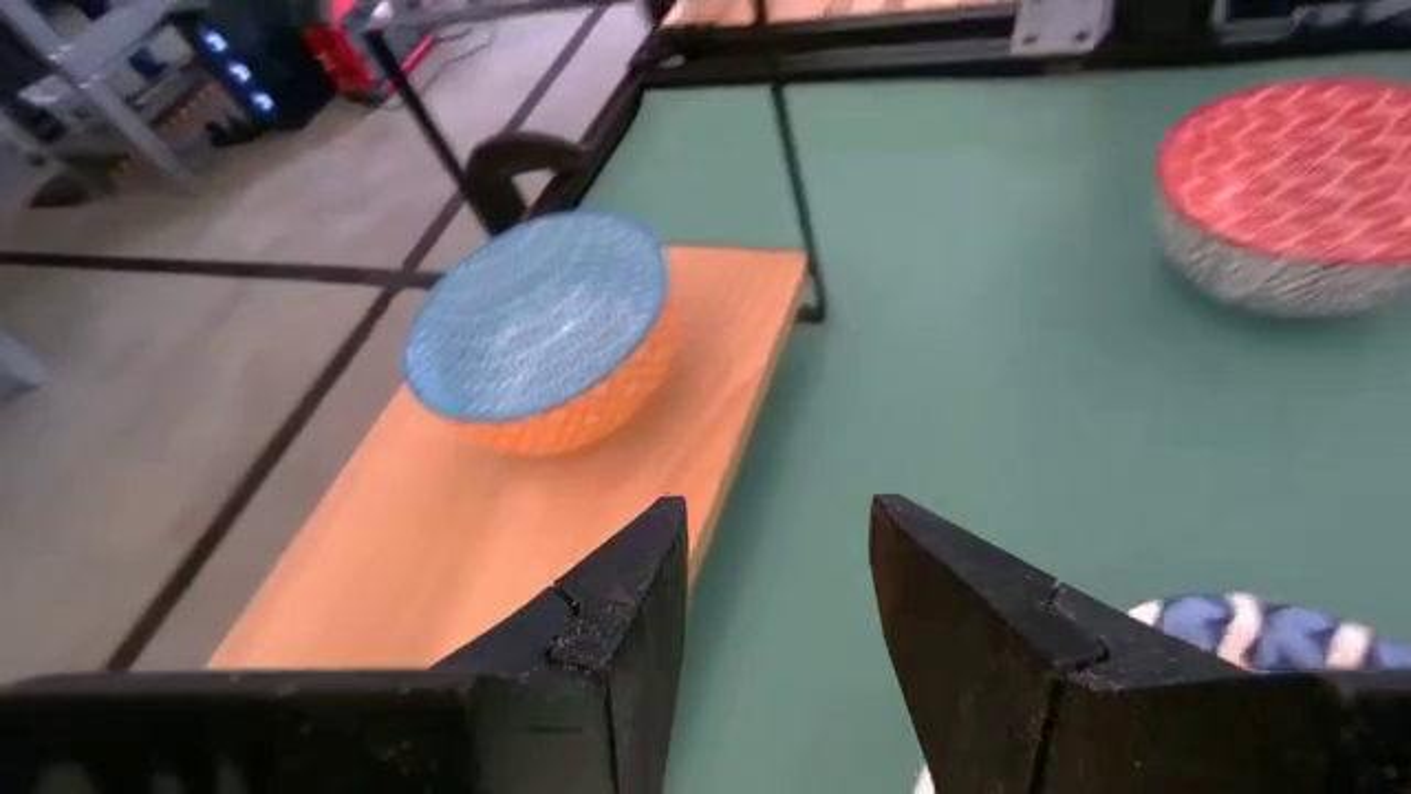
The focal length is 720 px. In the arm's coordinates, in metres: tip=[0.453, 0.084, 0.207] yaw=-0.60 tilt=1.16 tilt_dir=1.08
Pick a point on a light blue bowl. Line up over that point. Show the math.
Light blue bowl: pixel (536, 331)
Spot straight below the gripper: below the image
Gap right in the image ≈ -0.122 m
Gap up in the image ≈ 0.204 m
Image right, in the arm's axes = (cos(yaw), sin(yaw)) = (cos(-0.60), sin(-0.60)) = (0.825, -0.565)
Image up, in the arm's axes = (-sin(yaw), cos(yaw)) = (0.565, 0.825)
Move = gap right × image right + gap up × image up = -0.122 × (0.825, -0.565) + 0.204 × (0.565, 0.825) = (0.015, 0.237) m
Target = tip + move = (0.453, 0.084) + (0.015, 0.237) = (0.468, 0.321) m
Length of the move = √(0.015² + 0.237²) = 0.237 m
Lined up before moving (within 0.02 m)? 0.237 ≥ 0.02, so no
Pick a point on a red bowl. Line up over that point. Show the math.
Red bowl: pixel (1293, 188)
Spot straight below the gripper: below the image
Gap right in the image ≈ 0.240 m
Gap up in the image ≈ 0.246 m
Image right, in the arm's axes = (cos(yaw), sin(yaw)) = (cos(-0.60), sin(-0.60)) = (0.825, -0.565)
Image up, in the arm's axes = (-sin(yaw), cos(yaw)) = (0.565, 0.825)
Move = gap right × image right + gap up × image up = 0.240 × (0.825, -0.565) + 0.246 × (0.565, 0.825) = (0.337, 0.067) m
Target = tip + move = (0.453, 0.084) + (0.337, 0.067) = (0.790, 0.151) m
Length of the move = √(0.337² + 0.067²) = 0.344 m
Lined up before moving (within 0.02 m)? 0.344 ≥ 0.02, so no
